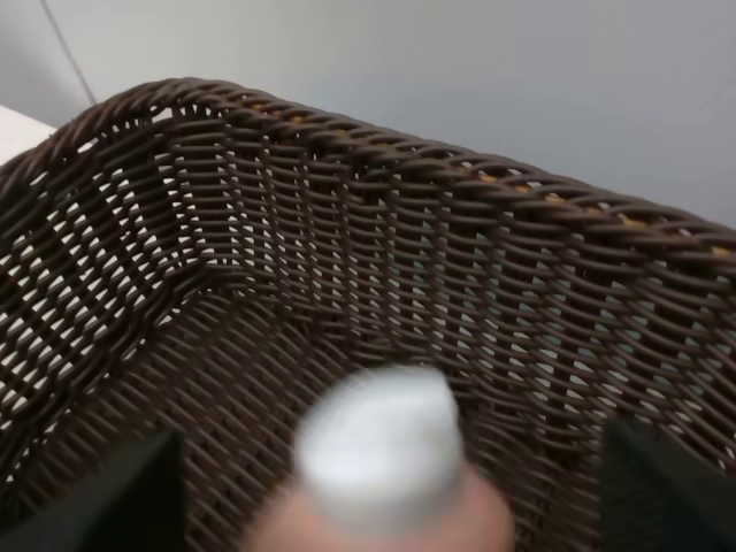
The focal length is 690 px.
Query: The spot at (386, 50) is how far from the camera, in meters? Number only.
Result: 0.376
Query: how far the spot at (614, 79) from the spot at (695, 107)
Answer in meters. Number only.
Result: 0.038
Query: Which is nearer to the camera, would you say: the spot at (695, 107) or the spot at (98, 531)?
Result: spot at (98, 531)
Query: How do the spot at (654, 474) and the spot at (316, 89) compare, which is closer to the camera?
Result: spot at (654, 474)
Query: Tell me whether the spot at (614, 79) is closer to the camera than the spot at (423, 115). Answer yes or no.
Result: yes
